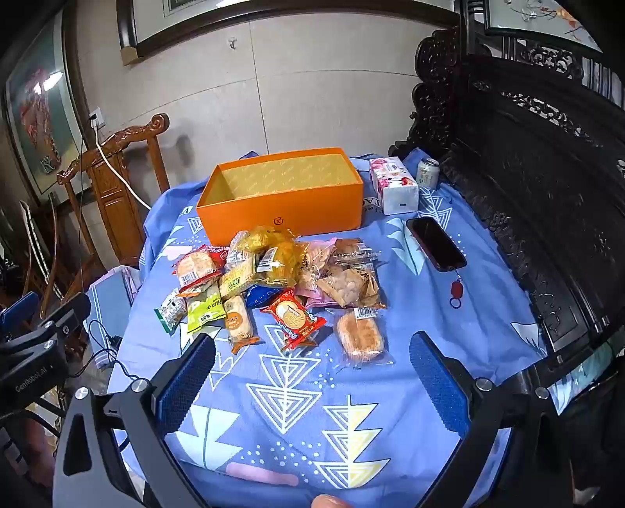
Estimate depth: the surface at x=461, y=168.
53.5 cm.
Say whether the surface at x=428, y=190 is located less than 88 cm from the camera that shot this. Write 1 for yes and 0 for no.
1
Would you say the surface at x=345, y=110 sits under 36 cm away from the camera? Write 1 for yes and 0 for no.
0
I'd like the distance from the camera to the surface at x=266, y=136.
67.4 cm.
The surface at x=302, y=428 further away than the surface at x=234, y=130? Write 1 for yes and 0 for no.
0
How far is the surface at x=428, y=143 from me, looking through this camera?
58.9 cm.
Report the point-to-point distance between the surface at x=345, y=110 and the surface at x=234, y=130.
35.0 cm.
